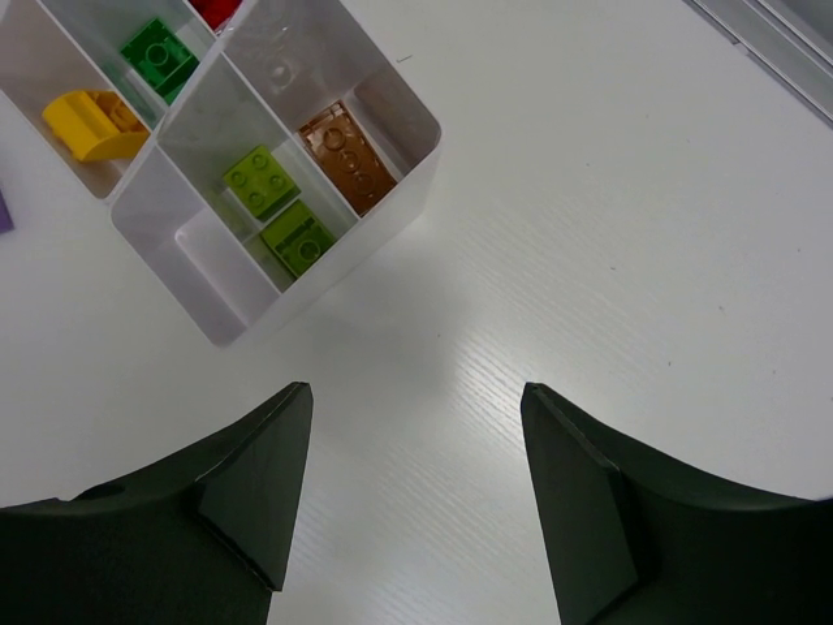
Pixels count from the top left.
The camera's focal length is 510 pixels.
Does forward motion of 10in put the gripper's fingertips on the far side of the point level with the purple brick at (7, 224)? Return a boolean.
true
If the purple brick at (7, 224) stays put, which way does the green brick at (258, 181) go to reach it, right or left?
left
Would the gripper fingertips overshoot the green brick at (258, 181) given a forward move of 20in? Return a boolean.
true
